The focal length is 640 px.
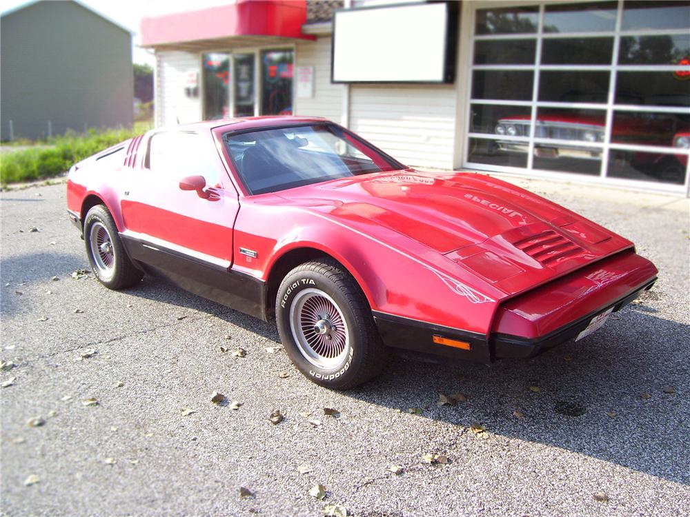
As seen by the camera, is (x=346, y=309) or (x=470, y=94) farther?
(x=470, y=94)

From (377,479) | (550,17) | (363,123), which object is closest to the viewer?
(377,479)

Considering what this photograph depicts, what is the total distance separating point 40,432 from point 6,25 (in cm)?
3568

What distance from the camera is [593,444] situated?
3.13 metres

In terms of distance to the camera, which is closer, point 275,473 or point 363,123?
point 275,473

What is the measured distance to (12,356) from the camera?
409 centimetres

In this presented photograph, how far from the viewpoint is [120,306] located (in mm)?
5168

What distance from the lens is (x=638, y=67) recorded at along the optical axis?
33.6 ft

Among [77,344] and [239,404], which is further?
[77,344]

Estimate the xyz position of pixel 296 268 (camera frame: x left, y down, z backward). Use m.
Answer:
(0.28, 0.06, -3.73)

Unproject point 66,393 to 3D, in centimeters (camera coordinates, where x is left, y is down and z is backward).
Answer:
(156, 76, -359)

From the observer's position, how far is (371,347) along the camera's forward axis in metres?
3.42

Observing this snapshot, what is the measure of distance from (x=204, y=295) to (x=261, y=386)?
1.01 m

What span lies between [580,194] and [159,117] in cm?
1358

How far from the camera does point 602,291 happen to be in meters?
3.43

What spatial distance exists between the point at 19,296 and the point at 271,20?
10.2 meters

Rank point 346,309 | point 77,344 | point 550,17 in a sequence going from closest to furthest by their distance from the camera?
point 346,309 < point 77,344 < point 550,17

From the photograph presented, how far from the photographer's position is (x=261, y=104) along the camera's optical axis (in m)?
16.6

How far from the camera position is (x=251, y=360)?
4129 millimetres

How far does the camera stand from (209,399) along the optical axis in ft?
11.8

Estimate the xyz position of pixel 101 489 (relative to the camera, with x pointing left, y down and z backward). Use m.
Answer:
(1.04, 0.98, -2.73)

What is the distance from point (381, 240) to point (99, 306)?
2823 millimetres

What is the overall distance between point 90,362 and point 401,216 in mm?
2155
